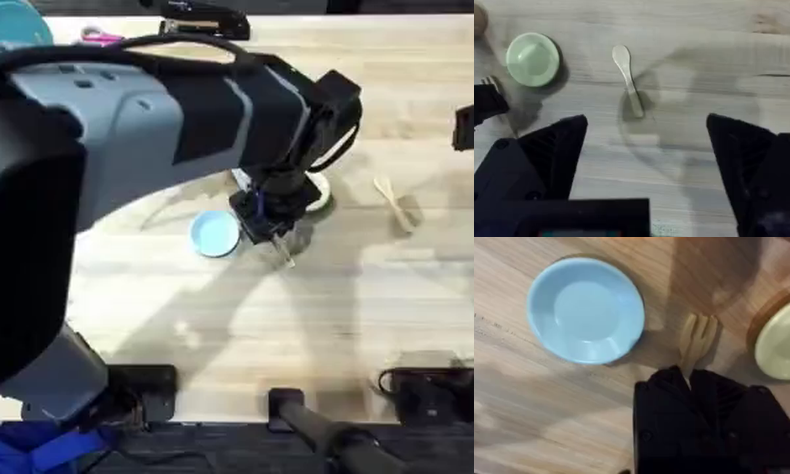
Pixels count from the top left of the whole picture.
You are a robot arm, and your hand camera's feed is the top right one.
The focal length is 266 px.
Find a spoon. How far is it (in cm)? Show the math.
Location: (629, 79)
Opposite edges: (618, 45), (636, 116)
Apparent size = √((636 - 618)² + (116 - 45)²) = 73 px
Real size ≈ 10.9 cm
Distance = focal length · real size / apparent size = 266 · 10.9 / 73 = 39.7 cm
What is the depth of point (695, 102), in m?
0.40
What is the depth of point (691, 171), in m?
0.41
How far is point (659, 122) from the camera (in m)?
0.40
